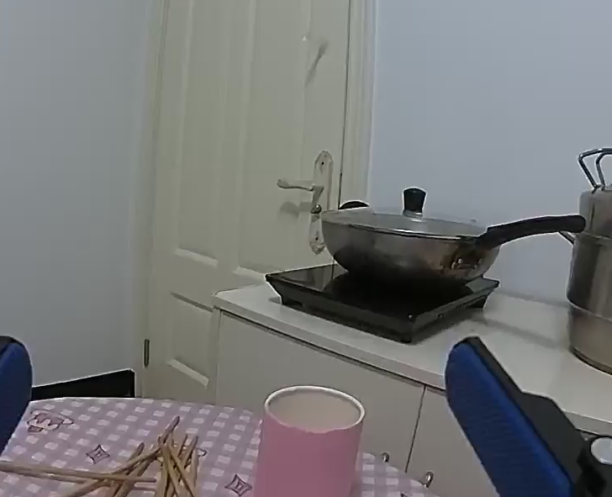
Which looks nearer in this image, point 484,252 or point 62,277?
point 484,252

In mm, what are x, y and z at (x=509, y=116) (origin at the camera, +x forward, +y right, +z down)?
(991, 425, -259)

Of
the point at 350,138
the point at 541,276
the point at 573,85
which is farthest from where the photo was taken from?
the point at 350,138

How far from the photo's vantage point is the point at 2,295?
61.18 inches

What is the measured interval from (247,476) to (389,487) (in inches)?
5.43

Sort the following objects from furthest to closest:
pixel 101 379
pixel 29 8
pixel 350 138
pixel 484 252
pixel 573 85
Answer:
pixel 101 379 → pixel 29 8 → pixel 350 138 → pixel 573 85 → pixel 484 252

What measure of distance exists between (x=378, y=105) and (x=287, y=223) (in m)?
0.415

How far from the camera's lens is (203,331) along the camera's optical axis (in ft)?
5.561

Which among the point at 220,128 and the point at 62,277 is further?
the point at 62,277

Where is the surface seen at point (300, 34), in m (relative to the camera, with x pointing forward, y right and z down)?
(1.330, -0.005, -0.576)

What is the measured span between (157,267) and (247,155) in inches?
24.10

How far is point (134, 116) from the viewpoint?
1.819m

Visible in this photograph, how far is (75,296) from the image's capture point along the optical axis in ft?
5.789

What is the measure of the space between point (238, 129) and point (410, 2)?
25.82 inches

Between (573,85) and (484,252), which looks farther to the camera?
(573,85)

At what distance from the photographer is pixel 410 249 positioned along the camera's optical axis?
0.758m

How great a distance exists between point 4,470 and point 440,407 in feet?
1.577

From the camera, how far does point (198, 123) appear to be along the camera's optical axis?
5.395 feet

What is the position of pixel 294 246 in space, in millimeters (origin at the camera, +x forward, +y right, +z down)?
(1403, -30, -5)

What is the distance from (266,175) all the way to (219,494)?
1109 millimetres

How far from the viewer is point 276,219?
56.90 inches

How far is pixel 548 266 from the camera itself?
3.181ft

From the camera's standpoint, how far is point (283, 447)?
377 mm
